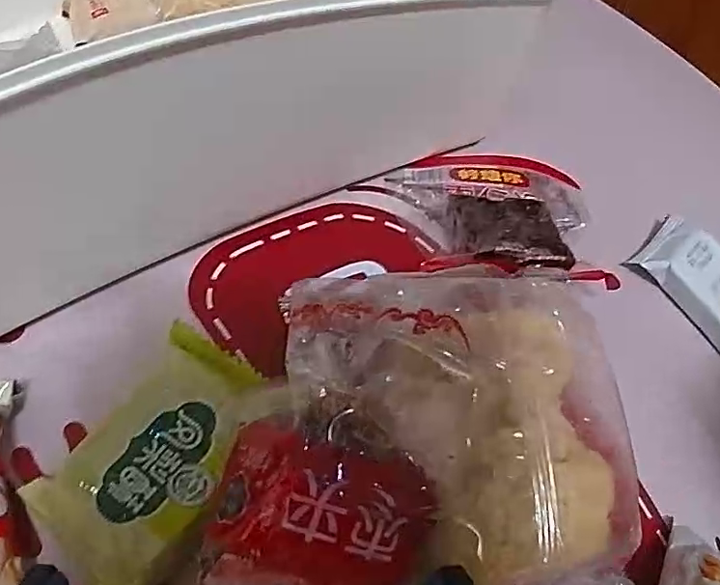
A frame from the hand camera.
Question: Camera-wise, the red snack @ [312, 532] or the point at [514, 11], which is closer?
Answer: Going with the red snack @ [312, 532].

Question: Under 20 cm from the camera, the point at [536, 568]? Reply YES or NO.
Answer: YES

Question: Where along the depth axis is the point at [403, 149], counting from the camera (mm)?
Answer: It's about 234 mm away.

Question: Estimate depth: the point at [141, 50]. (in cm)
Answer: Depth: 12.4 cm.

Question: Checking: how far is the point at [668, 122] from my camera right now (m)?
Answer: It's roughly 0.361 m from the lens.

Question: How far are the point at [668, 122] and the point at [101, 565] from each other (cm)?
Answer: Best guess: 41.3 cm.

